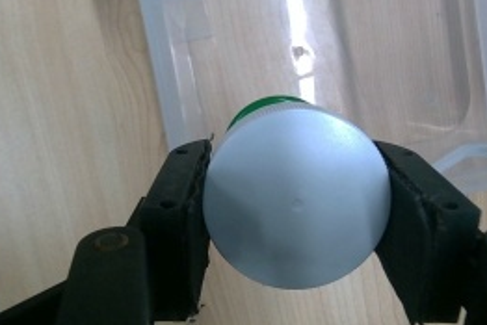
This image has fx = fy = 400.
25 millimeters wide hole, the white round cap pass or not
(yes/no)
No
Tell me how far into the scene the white round cap sits, measured from the camera. A rough figure will do.
Roughly 85 millimeters from the viewpoint.
